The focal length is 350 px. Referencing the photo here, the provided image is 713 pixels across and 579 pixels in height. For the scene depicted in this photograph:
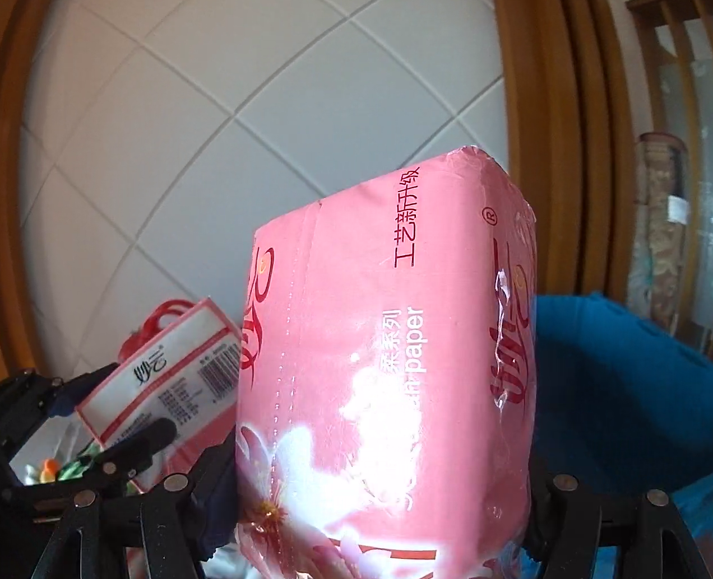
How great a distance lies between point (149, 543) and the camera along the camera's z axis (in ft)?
0.160

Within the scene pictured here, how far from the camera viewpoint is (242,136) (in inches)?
31.12

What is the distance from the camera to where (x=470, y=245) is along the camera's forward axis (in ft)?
0.234

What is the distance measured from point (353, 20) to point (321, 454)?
40.65 inches

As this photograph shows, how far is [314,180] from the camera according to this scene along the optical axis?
2.783 feet

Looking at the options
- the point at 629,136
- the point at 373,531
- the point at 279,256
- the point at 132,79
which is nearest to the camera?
the point at 373,531

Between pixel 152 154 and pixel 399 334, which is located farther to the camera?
pixel 152 154

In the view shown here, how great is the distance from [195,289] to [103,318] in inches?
13.00

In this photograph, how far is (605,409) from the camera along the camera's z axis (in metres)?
0.532

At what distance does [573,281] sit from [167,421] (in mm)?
1034

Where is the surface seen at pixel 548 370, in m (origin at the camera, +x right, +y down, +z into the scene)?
(0.440, 0.180, 0.692)

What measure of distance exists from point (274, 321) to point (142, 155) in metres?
0.929

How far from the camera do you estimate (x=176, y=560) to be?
1.79 inches

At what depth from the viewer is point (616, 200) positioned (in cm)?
84.6

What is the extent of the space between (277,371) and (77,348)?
1148 mm

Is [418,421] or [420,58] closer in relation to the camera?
[418,421]

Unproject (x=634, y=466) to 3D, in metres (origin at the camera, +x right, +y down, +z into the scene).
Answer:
(0.489, 0.300, 0.400)

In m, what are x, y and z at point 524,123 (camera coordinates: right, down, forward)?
(0.443, -0.458, 0.778)

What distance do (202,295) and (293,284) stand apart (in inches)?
34.14

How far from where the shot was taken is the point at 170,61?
69.2 cm

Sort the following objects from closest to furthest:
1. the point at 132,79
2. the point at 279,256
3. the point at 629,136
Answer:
the point at 279,256 < the point at 132,79 < the point at 629,136

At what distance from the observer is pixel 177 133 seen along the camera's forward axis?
755mm

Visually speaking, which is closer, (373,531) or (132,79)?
(373,531)
